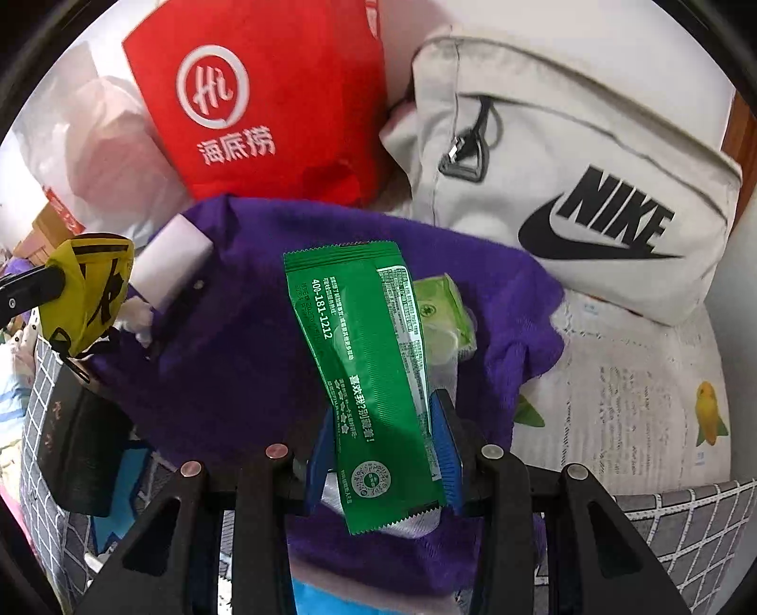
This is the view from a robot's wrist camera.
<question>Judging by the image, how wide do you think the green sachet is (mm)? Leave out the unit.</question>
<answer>41</answer>
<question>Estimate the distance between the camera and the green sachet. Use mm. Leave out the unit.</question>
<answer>114</answer>
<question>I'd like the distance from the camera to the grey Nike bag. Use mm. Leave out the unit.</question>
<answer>140</answer>
